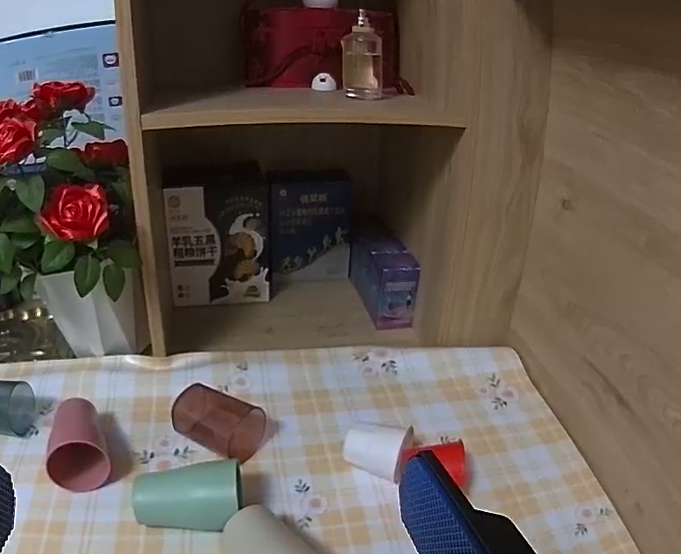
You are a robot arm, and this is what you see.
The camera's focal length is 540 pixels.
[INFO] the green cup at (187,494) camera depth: 44.5 cm.
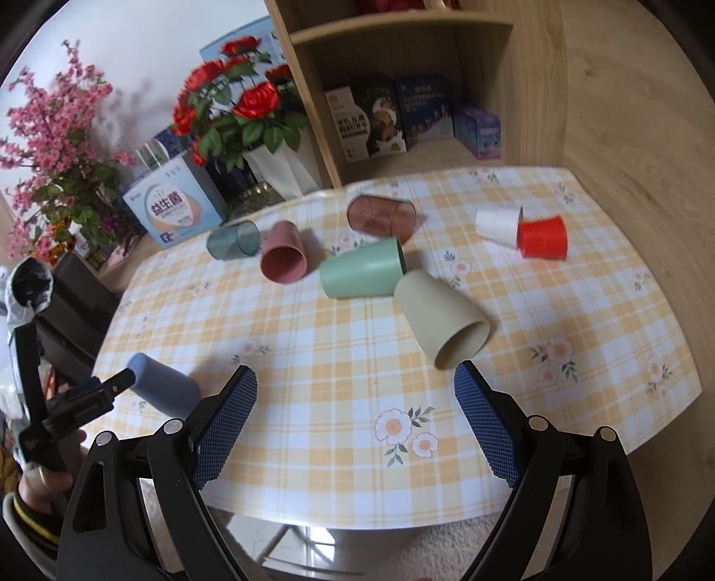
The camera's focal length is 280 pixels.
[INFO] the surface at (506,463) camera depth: 6.3 cm.
